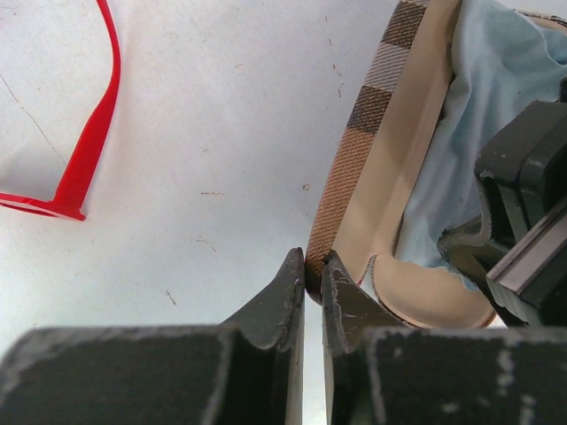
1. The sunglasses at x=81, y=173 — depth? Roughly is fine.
0.24 m
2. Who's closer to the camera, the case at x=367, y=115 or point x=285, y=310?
Point x=285, y=310
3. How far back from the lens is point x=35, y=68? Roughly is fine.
0.28 m
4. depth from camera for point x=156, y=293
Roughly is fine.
0.24 m
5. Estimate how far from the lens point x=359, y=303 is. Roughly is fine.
0.09 m
